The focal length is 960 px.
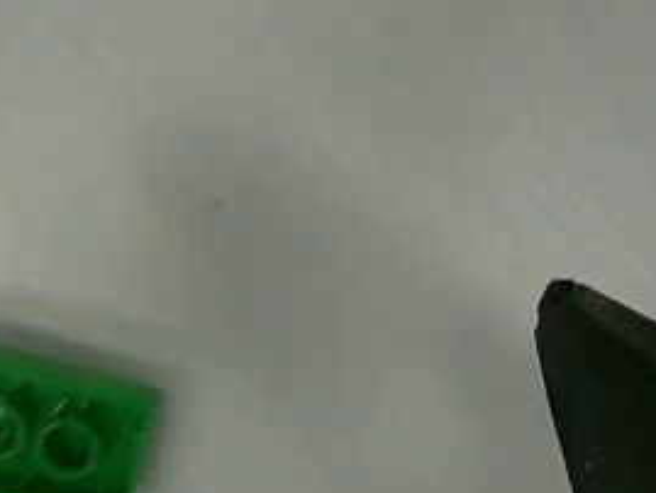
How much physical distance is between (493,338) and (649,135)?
0.171ft

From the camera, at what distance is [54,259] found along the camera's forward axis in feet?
0.658

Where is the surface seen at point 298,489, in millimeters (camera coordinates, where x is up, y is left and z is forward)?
(-53, 7, 216)

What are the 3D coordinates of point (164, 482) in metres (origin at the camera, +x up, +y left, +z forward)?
(-0.052, 0.036, 0.214)

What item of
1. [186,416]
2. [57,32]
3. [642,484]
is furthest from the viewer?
[186,416]

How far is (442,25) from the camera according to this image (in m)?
0.191

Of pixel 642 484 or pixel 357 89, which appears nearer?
pixel 642 484

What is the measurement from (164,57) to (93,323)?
5.9 centimetres

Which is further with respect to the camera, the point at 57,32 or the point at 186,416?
the point at 186,416

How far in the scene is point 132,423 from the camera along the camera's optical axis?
0.655 feet

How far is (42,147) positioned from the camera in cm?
19.4

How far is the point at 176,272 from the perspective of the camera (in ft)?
0.663

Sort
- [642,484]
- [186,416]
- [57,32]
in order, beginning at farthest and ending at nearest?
1. [186,416]
2. [57,32]
3. [642,484]

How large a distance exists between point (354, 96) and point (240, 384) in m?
0.066

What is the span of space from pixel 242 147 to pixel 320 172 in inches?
0.66

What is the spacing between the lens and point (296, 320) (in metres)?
0.206

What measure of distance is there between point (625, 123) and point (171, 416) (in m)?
0.113

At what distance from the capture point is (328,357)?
0.683 feet

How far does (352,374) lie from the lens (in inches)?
8.24

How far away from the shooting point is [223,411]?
0.690ft

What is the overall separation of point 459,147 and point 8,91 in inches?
3.66

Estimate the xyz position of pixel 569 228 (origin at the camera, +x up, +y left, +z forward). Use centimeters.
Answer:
(0.4, -4.9, 20.3)

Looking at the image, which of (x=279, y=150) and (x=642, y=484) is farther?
(x=279, y=150)
